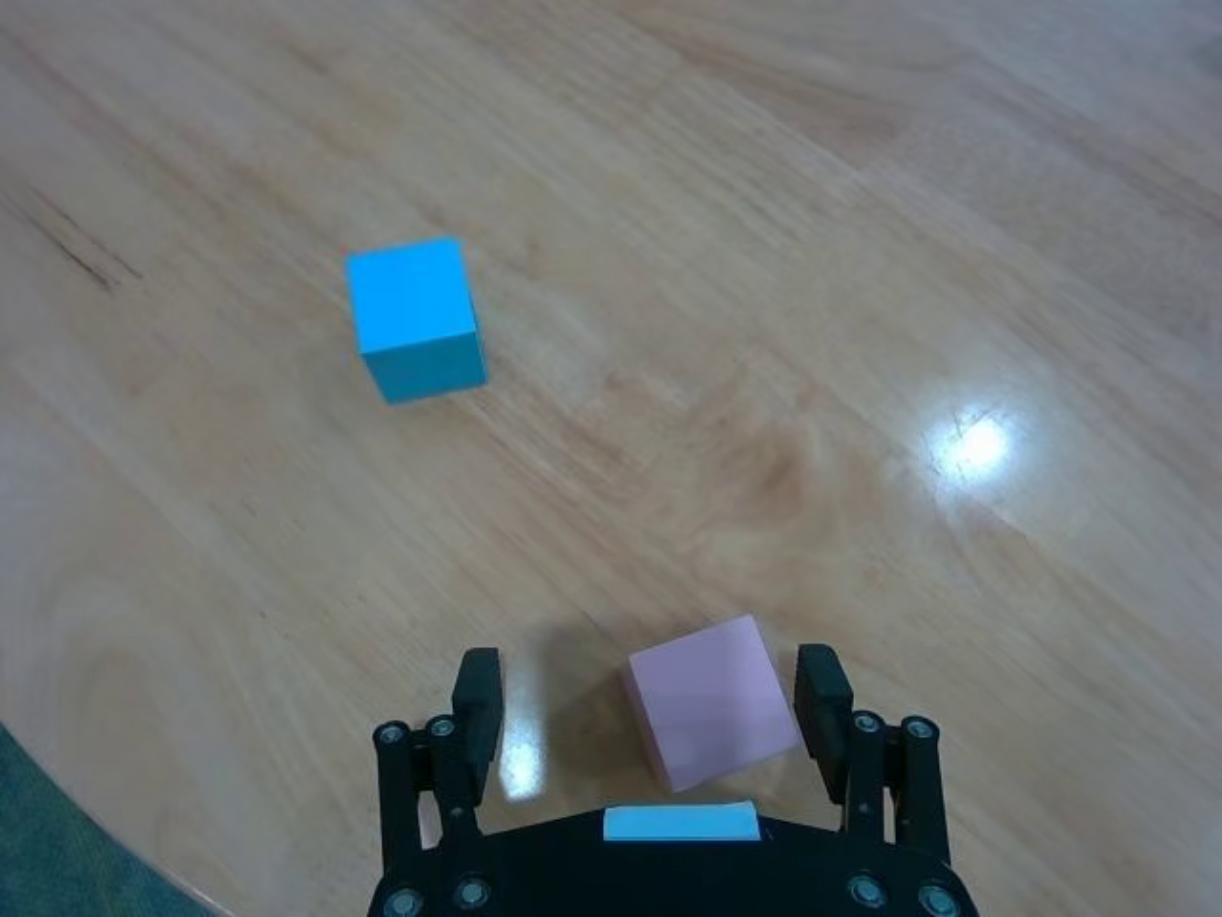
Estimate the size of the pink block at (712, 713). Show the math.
Real span ~ 3.0 cm
Opposite edges: (684, 637), (733, 770)
Span in the image = sqrt((733 - 684)**2 + (770 - 637)**2) = 142 px
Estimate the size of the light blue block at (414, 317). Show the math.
Real span ~ 4.0 cm
Opposite edges: (402, 247), (428, 394)
Span in the image = sqrt((428 - 402)**2 + (394 - 247)**2) = 149 px
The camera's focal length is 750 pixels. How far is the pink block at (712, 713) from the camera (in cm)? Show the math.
Distance = focal length * real span / span in the image = 750 * 3.0 / 142 = 15.8 cm
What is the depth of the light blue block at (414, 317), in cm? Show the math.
Distance = focal length * real span / span in the image = 750 * 4.0 / 149 = 20.1 cm
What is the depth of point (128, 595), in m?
0.19
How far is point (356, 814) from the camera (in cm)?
17.8
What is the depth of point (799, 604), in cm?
20.0
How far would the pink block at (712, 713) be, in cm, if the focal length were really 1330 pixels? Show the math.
Distance = focal length * real span / span in the image = 1330 * 3.0 / 142 = 28.1 cm
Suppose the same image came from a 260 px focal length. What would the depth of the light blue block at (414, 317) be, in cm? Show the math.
Distance = focal length * real span / span in the image = 260 * 4.0 / 149 = 7.0 cm
